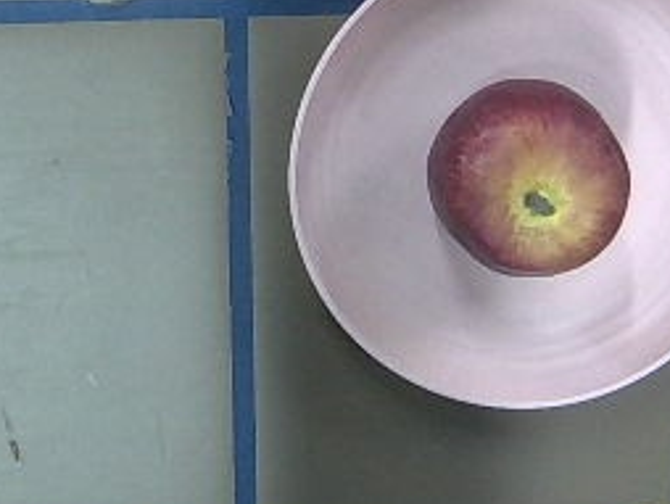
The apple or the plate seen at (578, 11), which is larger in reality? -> The plate
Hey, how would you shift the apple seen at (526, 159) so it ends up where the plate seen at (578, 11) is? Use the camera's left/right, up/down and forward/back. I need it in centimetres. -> 3.5 centimetres right, 6.0 centimetres up and 5.4 centimetres forward
